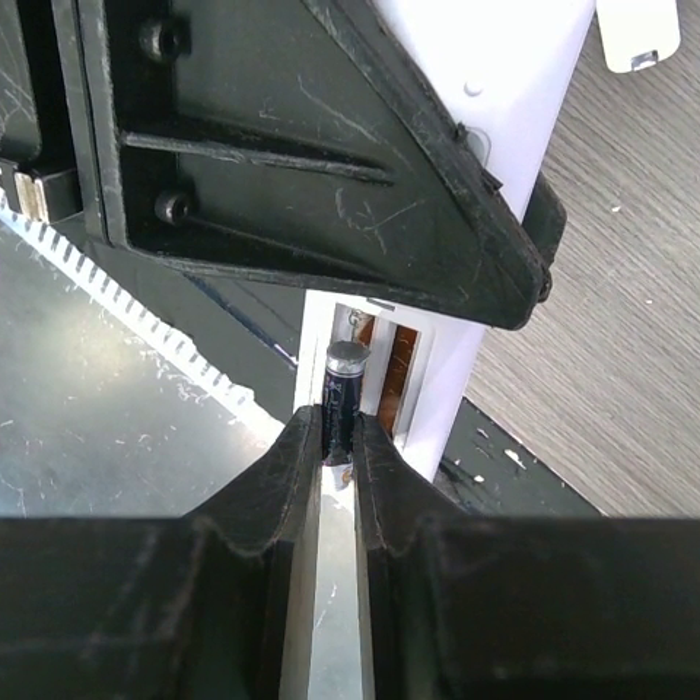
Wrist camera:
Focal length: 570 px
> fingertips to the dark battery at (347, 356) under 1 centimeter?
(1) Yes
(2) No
2
